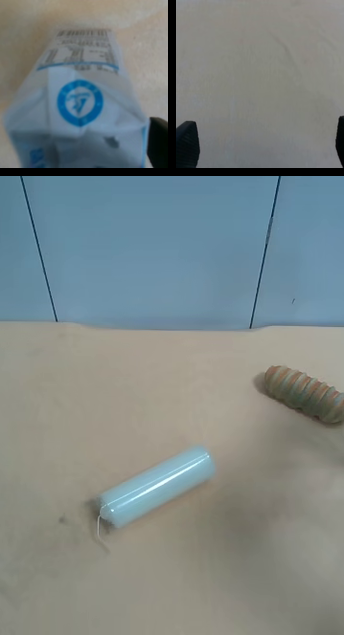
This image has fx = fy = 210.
What is the depth value of the spot at <52, 85>? Answer: 6.4 centimetres.
What's the camera depth reading for the carton @ <81, 115>? Answer: 5.9 centimetres.
camera to the spot at <46, 123> distance pls Answer: 6.0 centimetres.
Please report the distance between the lens and the spot at <22, 24>. Answer: 14.9 centimetres.
